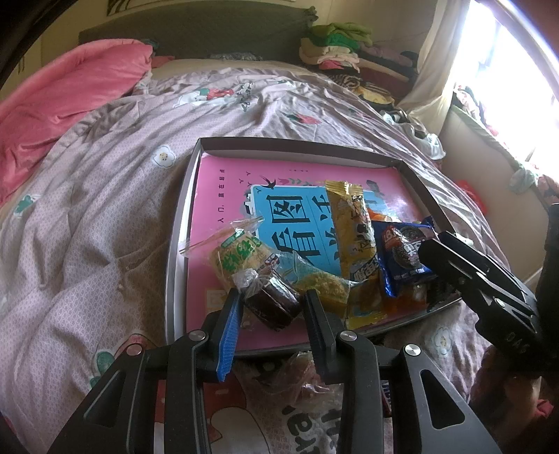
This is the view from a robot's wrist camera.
Question: Tell me if the point at 418,315 is nearer to the camera than 90 mm.
Answer: No.

Question: Is the point at 342,129 or is the dark brown round cake the farther one from the camera?
Answer: The point at 342,129.

Question: Find a long yellow packet. Give the pixel, then the depth in mm.
Answer: 353,224, 152 mm

Question: i need the depth for the point at 437,166
Measure in mm.
Answer: Approximately 1090 mm.

Question: Where in the image can you see the shallow grey tray?
Answer: 178,238

